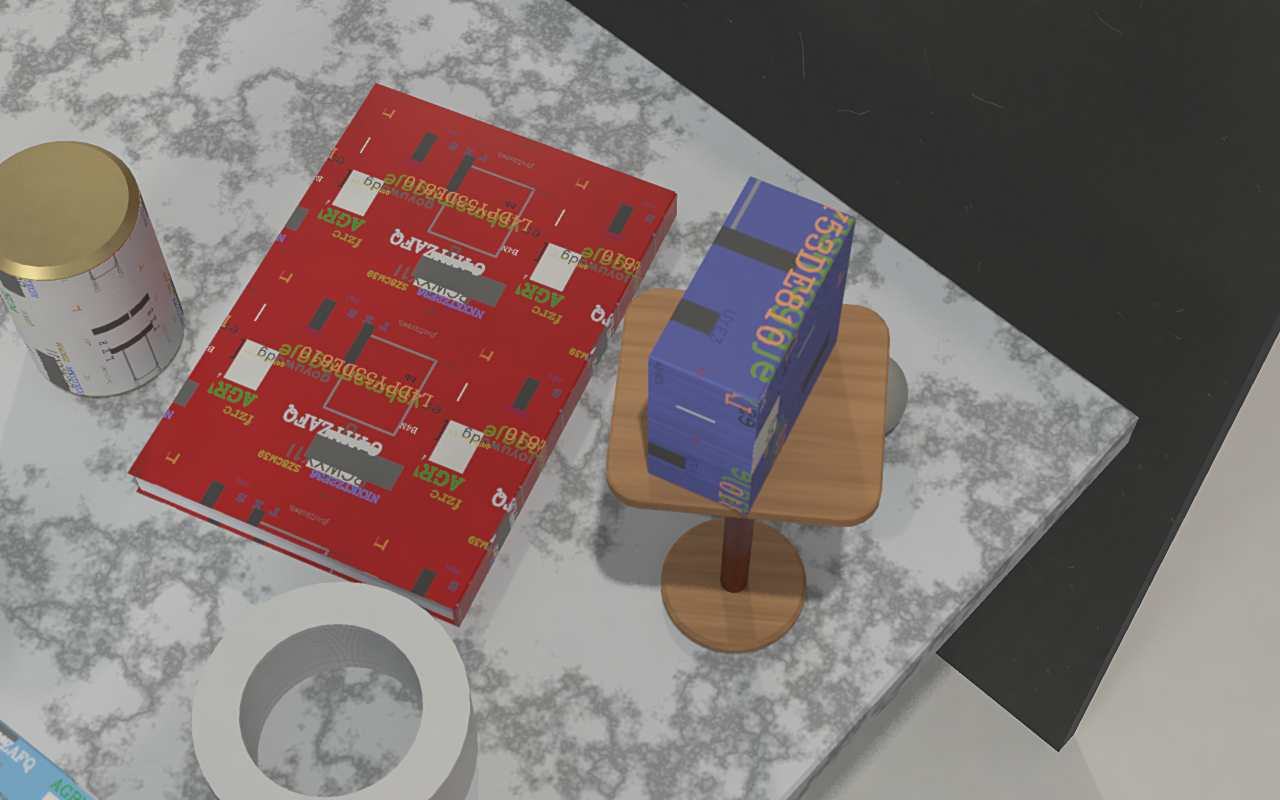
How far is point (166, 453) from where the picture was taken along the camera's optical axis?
955 millimetres

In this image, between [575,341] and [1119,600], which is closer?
[575,341]

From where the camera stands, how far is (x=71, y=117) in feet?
3.520

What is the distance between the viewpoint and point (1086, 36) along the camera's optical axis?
3.359 ft

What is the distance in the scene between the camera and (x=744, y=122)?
1318 mm

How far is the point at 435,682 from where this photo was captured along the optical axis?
0.869 metres

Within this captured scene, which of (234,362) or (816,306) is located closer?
(816,306)

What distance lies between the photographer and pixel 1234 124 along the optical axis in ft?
3.248

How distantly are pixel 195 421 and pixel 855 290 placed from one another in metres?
0.322

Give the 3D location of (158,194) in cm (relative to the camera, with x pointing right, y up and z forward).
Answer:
(-24.2, 10.3, 104.9)

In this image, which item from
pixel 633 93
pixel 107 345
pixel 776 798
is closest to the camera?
pixel 776 798

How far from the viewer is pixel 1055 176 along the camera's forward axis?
112.0 cm

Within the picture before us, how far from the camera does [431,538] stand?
93.3 cm

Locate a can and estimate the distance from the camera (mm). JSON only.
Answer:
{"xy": [85, 269], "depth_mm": 901}

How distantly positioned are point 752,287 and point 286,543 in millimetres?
320

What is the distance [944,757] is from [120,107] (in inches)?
33.87

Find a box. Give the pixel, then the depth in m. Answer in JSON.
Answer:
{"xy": [747, 344], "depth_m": 0.704}

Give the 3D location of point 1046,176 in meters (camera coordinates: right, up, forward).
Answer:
(0.219, 0.120, 1.126)

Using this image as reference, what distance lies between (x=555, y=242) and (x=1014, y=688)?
741 mm
